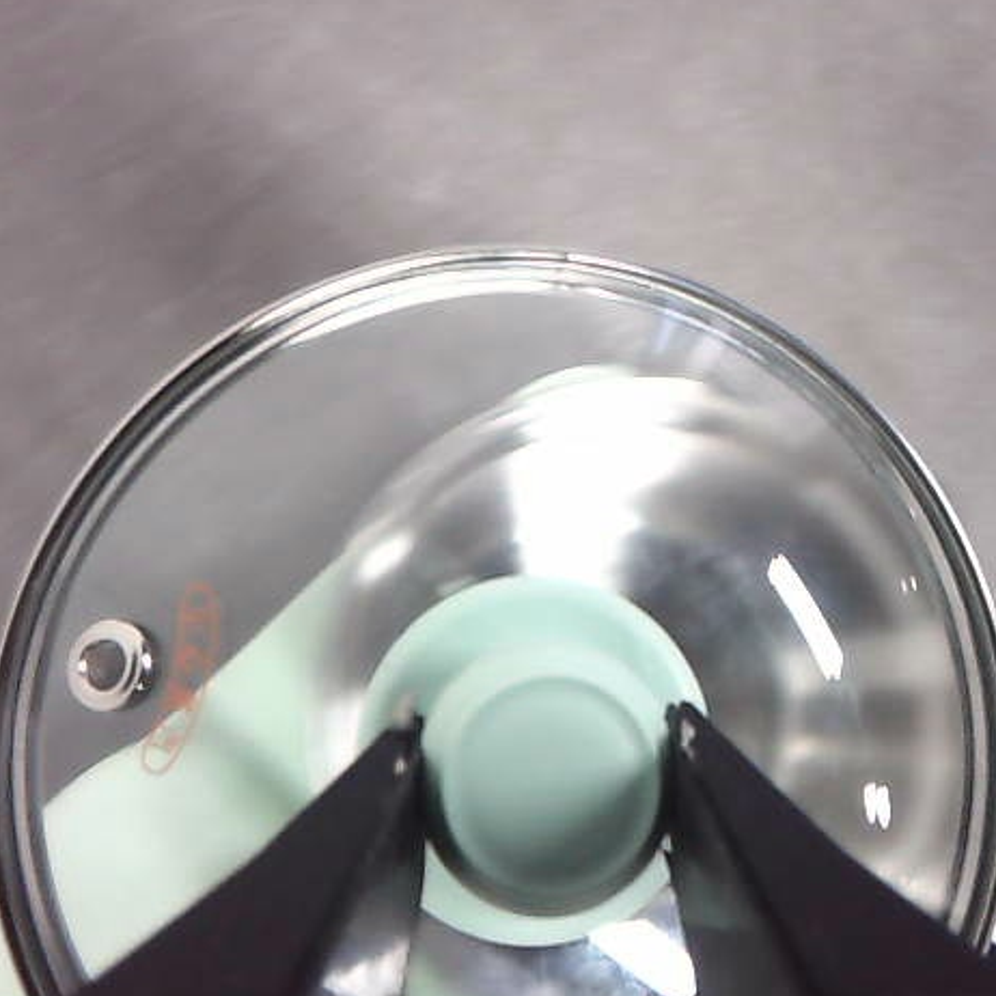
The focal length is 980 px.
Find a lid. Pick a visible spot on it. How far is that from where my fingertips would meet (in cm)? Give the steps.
Where the fingertips would meet: pixel (554, 740), depth ≈ 12.3 cm
Lid: pixel (514, 494), depth ≈ 16.2 cm
Forward = object depth - fingertip depth = 16.2 - 12.3 = 3.9 cm
Right of the fingertips ≈ -0.6 cm
Down from the fingertips ≈ -3.1 cm
Total distance = √(forward² + right² + down²) = √(3.9² + (-0.6)² + (-3.1)²) = 5.0 cm
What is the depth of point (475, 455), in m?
0.163
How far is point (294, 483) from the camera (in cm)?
15.9
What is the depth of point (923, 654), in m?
0.164
